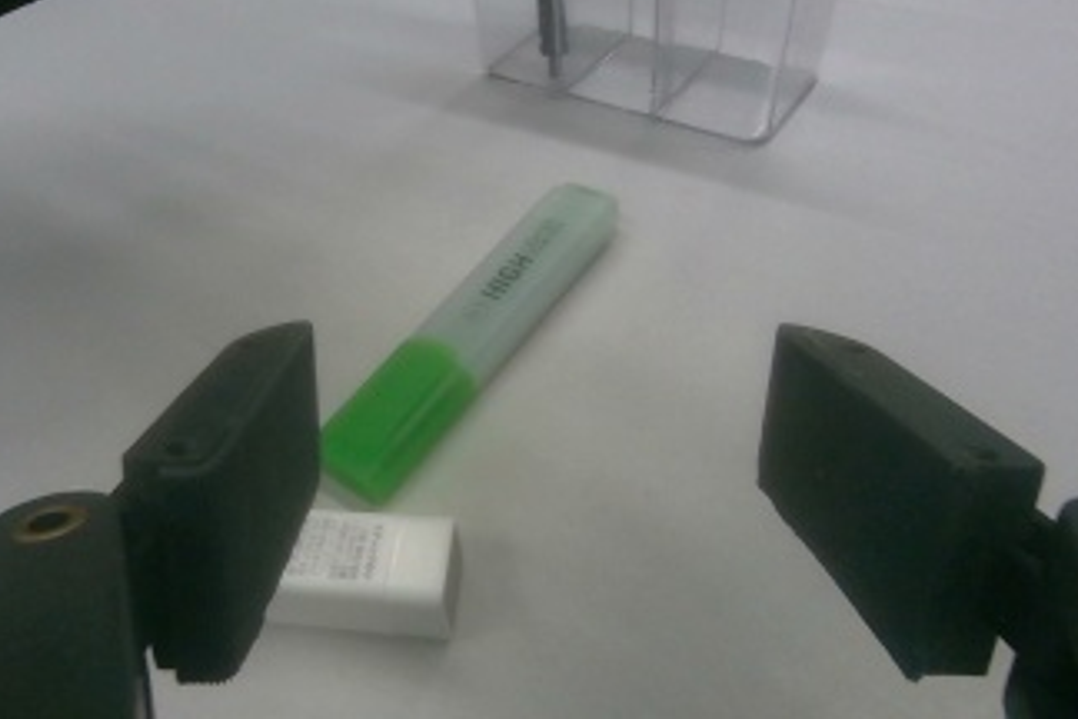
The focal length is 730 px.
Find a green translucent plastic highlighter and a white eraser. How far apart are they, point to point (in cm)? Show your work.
Green translucent plastic highlighter: pixel (384, 427), depth ≈ 17.7 cm
White eraser: pixel (370, 577), depth ≈ 14.1 cm
Gap across the image ≈ 2.4 cm
Depth gap = 17.7 - 14.1 = 3.6 cm
Straight-line distance = √(gap across the image² + depth gap²) = √(2.4² + 3.6²) = 4.3 cm
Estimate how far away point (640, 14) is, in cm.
25.0
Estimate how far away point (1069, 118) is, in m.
0.25
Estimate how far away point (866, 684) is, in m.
0.14
